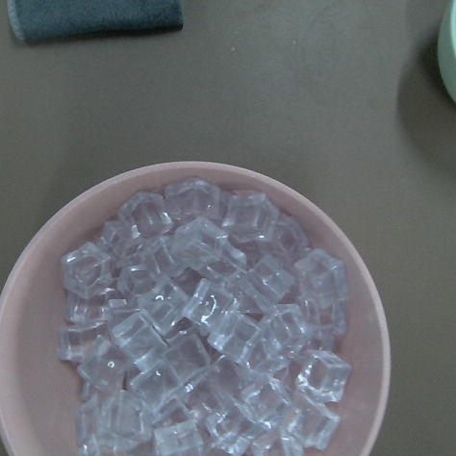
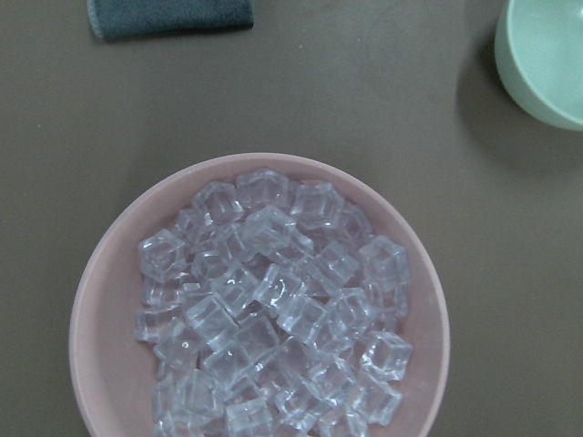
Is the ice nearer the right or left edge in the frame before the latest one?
left
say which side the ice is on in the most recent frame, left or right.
left
